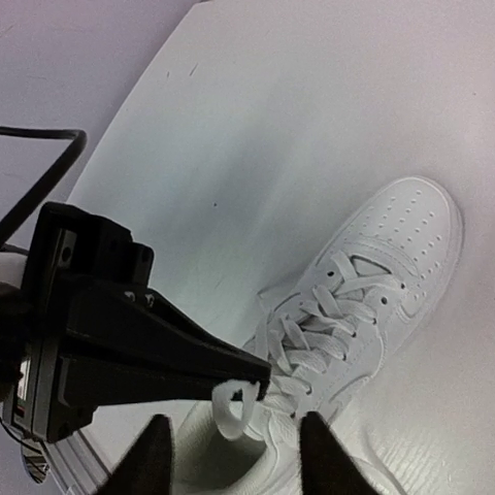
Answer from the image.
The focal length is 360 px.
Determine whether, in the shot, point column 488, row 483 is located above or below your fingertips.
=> below
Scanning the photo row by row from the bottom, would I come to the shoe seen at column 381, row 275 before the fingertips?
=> no
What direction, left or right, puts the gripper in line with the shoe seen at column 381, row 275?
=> right
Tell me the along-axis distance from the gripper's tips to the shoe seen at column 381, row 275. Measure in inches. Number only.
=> 3.9
